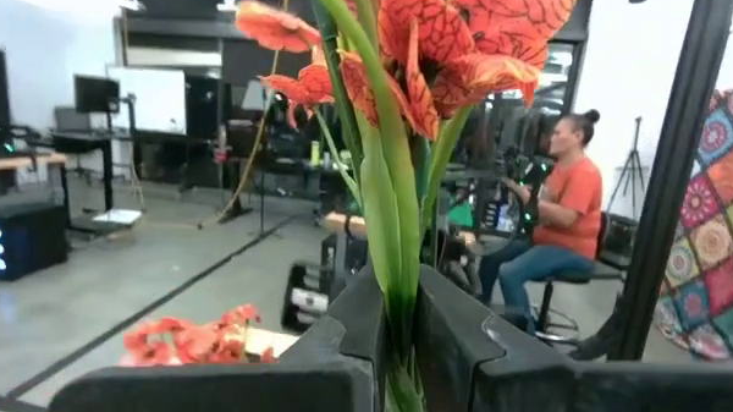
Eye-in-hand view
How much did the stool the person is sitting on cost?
The photo doesn't show what the stool cost, so I can't tell.
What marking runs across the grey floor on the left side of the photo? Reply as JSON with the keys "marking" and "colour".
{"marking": "straight line", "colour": "dark"}
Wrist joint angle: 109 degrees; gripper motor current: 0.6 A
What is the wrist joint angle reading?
109 degrees
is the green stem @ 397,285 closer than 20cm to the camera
yes
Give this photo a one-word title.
Flowers
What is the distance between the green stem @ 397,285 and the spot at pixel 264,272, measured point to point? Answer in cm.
329.9cm
